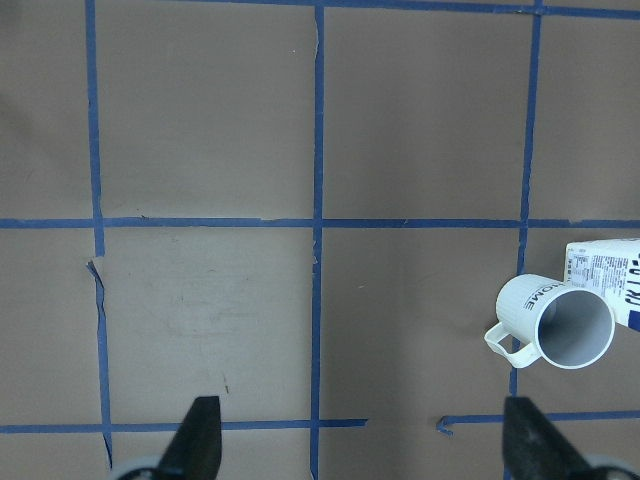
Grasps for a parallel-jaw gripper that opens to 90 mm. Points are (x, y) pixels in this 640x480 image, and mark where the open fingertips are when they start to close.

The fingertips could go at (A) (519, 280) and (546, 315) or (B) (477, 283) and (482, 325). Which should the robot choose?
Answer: A

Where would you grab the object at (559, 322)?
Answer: [[487, 353], [543, 318]]

